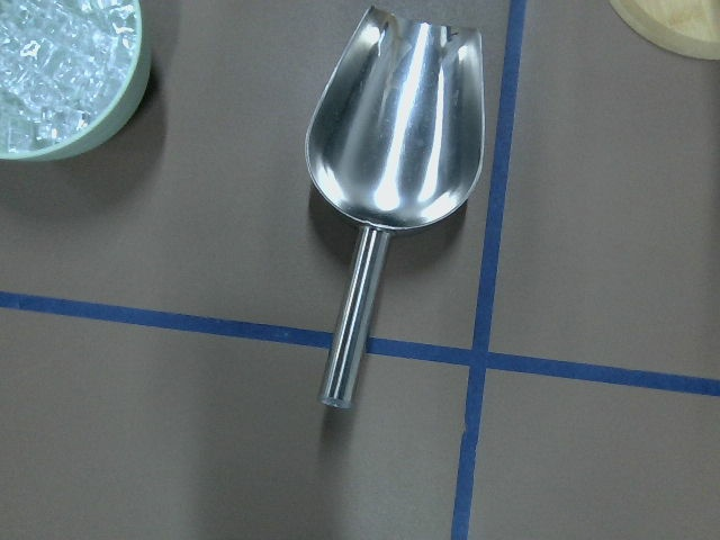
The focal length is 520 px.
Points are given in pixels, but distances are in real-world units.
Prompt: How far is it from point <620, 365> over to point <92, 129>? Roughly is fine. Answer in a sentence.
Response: The segment joining point <620, 365> and point <92, 129> has a length of 33 cm.

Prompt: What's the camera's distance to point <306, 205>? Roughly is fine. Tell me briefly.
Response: The depth of point <306, 205> is 32 cm.

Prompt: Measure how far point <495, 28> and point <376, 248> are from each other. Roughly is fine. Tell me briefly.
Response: The straight-line distance between point <495, 28> and point <376, 248> is 17 cm.

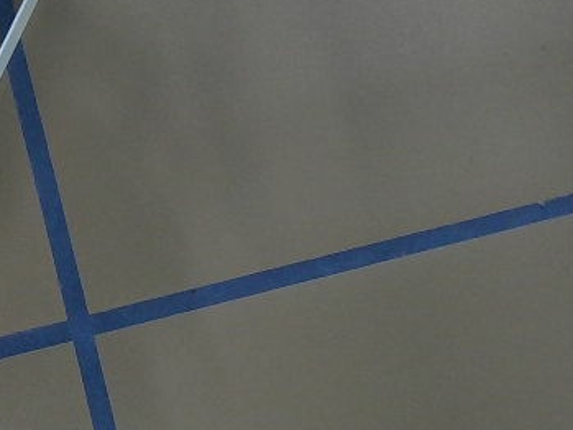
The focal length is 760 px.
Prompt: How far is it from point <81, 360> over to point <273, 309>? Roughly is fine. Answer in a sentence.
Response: The segment joining point <81, 360> and point <273, 309> has a length of 9 cm.

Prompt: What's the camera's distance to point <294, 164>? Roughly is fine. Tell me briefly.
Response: The depth of point <294, 164> is 38 cm.

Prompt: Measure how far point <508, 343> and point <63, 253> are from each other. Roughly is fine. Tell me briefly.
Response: The straight-line distance between point <508, 343> and point <63, 253> is 22 cm.

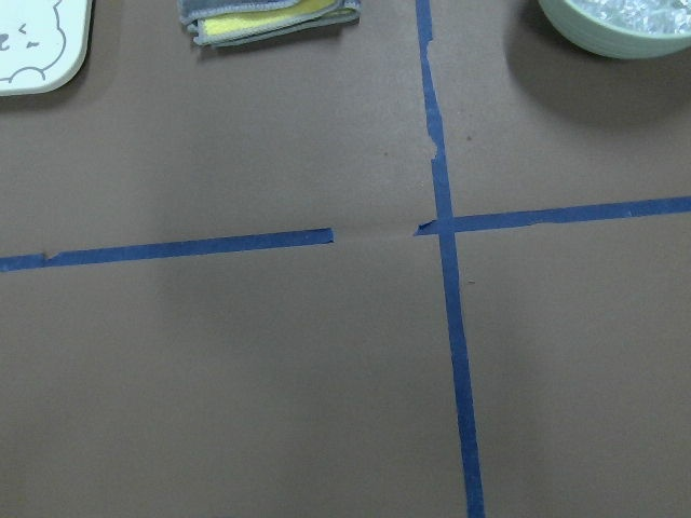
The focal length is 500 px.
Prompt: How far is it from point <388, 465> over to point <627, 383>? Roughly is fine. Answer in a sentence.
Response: The segment joining point <388, 465> and point <627, 383> has a length of 15 cm.

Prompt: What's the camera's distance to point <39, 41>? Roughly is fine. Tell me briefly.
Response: The depth of point <39, 41> is 37 cm.

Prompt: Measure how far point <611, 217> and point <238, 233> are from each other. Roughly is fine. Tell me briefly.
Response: The straight-line distance between point <611, 217> and point <238, 233> is 24 cm.

